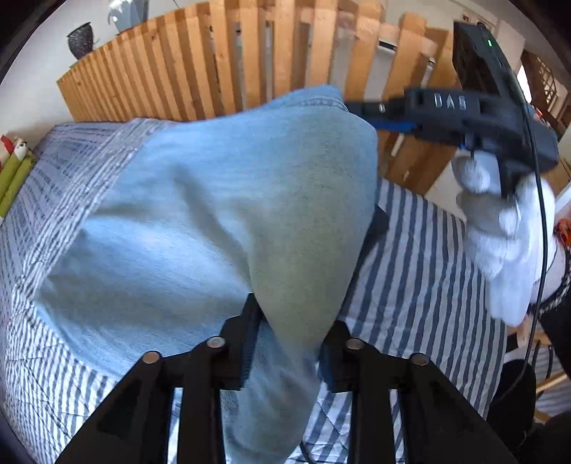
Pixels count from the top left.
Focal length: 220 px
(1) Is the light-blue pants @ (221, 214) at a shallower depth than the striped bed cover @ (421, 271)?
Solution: yes
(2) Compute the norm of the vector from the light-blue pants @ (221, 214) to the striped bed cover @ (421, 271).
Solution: My estimate is 0.278m.
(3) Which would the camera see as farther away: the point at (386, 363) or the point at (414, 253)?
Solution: That's the point at (414, 253).
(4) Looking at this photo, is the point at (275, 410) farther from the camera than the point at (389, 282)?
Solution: no
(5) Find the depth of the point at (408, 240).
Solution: Roughly 0.294m.
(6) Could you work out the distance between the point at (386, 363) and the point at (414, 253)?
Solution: Approximately 0.272m.
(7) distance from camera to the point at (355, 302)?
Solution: Somewhere near 0.253m.
